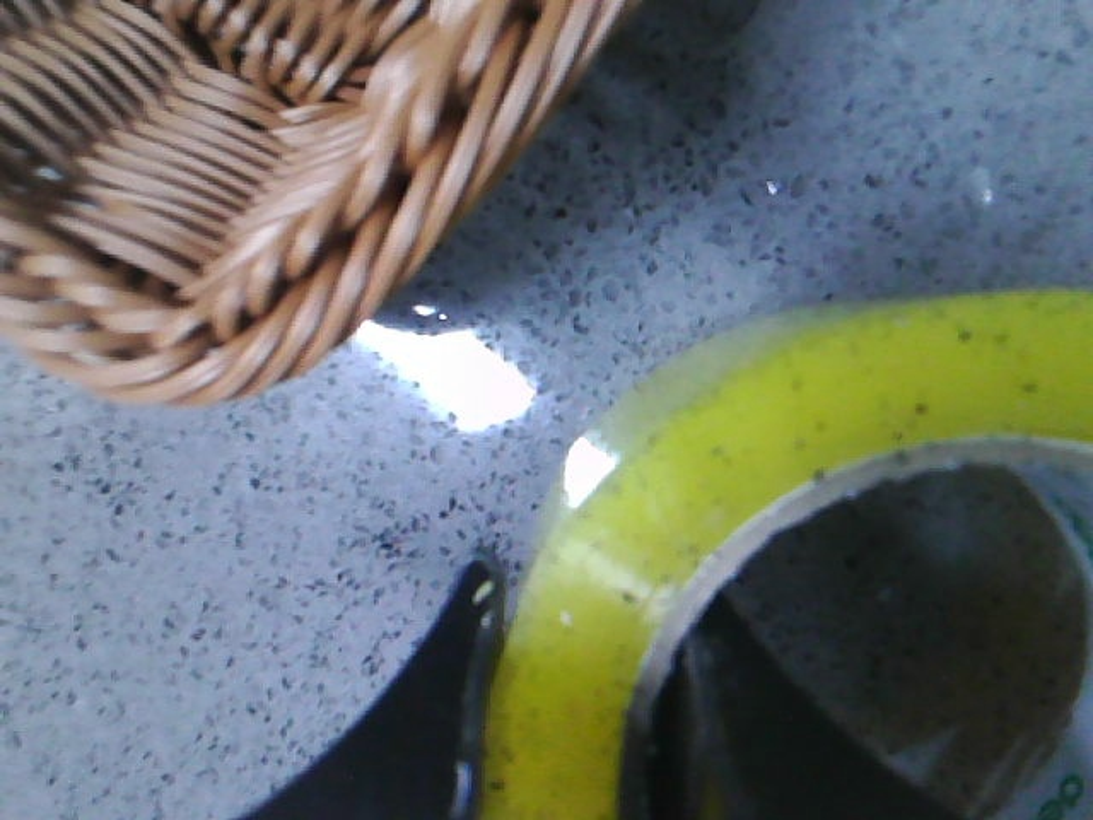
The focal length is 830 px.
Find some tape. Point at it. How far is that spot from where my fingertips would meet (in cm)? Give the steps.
Where the fingertips would meet: at (558, 619), depth ≈ 11.7 cm
Tape: at (794, 402), depth ≈ 8.2 cm
Ahead = object depth − fingertip depth = 8.2 − 11.7 = -3.5 cm
Right of the fingertips ≈ 2.3 cm
Down from the fingertips ≈ -3.1 cm
Distance = √(ahead² + right² + down²) = √((-3.5)² + 2.3² + (-3.1)²) = 5.2 cm
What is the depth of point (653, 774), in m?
0.090
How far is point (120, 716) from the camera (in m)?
0.188
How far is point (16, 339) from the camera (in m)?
0.108
